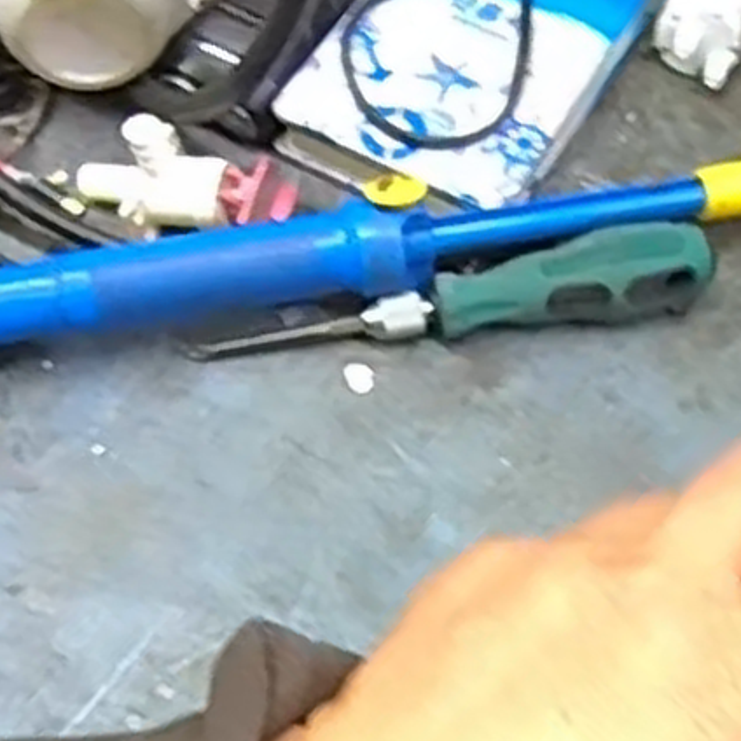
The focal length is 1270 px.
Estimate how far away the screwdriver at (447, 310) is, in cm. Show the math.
Edge pixels: (197, 359), (717, 257)
True size parallel to the image plane: about 18.5 cm
Apparent size = sqrt((717 - 197)^2 + (359 - 257)^2) = 530 px
Distance from the camera = focal length * true size / apparent size = 1270 * 18.5 / 530 = 44.3 cm
